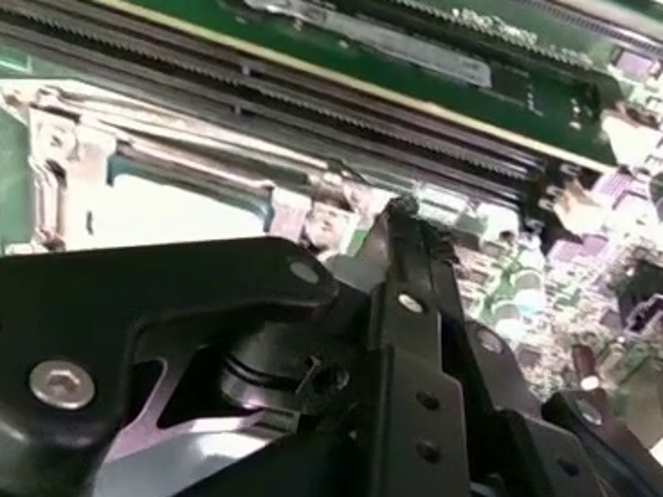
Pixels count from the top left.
Relative to the camera, point [33, 161] sits at a depth of 0.18 m.
Point [588, 496] sits 0.08 m from the camera.
Relative to the camera, point [622, 121] sits at a depth of 0.14 m.
Comparing point [546, 312] with point [103, 301], the nearer to the camera is point [103, 301].
Between point [85, 467] and point [642, 395], the one that comes first in depth is point [85, 467].
A string stretched from point [546, 312] to point [642, 395] would measure 0.04 m.
